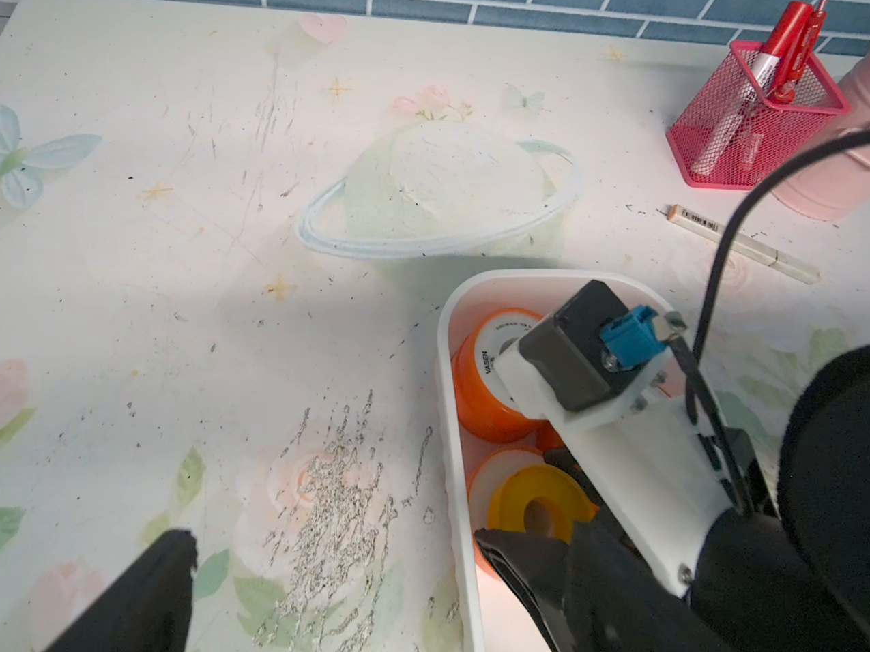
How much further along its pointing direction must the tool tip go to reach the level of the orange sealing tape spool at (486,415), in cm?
Approximately 15.7 centimetres.

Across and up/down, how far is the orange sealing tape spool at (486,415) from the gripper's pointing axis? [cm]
Move the gripper 6.8 centimetres to the right and 11.9 centimetres down.

